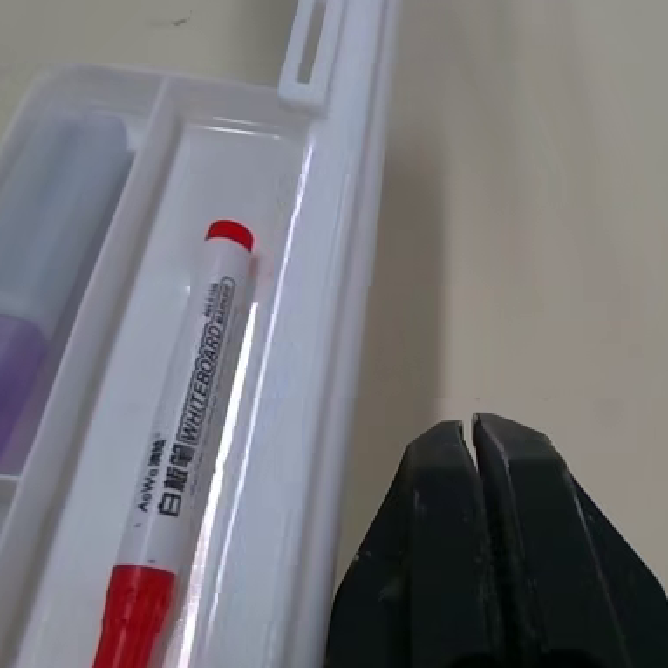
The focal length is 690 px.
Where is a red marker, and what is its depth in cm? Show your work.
Pixel: (156, 552)
Edges: (140, 472), (197, 488)
Size in pixels = sqrt((197 - 140)^2 + (488 - 472)^2) = 59 px
Real size ≈ 1.3 cm
Depth = focal length * real size / size in pixels = 690 * 1.3 / 59 = 15.2 cm
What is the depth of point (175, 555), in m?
0.149
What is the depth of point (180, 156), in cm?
20.9
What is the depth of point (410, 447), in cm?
8.5
